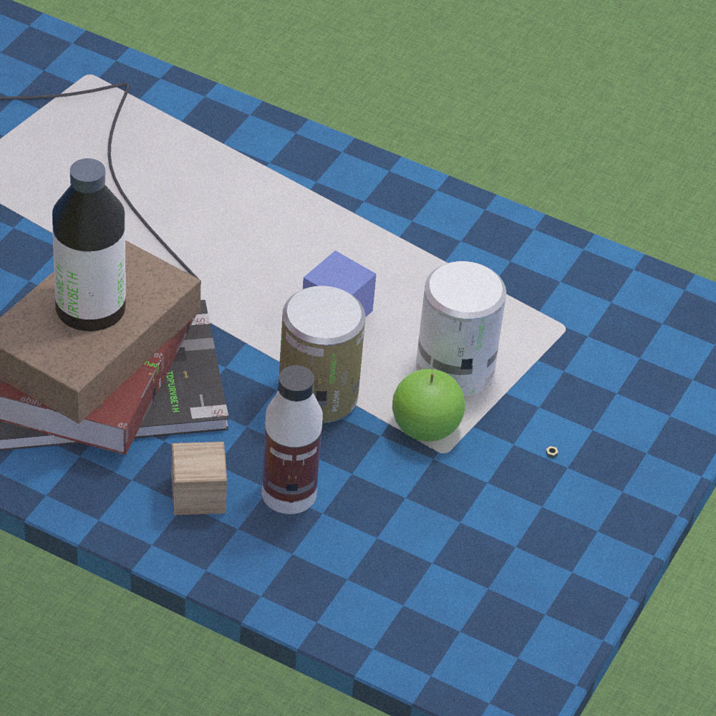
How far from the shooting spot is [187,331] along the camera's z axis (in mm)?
2260

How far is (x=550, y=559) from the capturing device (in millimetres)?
2118

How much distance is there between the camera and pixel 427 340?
2212 millimetres

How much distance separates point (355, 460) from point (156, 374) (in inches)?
7.68

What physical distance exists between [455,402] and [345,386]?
0.328 feet

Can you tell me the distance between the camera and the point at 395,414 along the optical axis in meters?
2.185

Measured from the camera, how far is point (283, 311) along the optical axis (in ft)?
7.082

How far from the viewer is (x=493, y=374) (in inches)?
88.82

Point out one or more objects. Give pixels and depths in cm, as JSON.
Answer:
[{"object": "cube", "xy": [199, 478], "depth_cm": 209.7}, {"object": "bottle", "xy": [89, 250], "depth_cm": 208.0}]

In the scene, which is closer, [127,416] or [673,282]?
[127,416]

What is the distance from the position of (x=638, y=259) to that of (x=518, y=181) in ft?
4.000

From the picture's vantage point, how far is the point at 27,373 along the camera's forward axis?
2127 millimetres

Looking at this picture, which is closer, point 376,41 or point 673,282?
point 673,282

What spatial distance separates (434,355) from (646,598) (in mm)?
296

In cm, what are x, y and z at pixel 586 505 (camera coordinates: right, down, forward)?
(20.3, 13.2, 216.4)

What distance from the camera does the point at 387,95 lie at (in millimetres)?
3722

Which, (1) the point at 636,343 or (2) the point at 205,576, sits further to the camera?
(1) the point at 636,343

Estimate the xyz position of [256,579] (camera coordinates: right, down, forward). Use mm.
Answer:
(-87, 190, 2082)
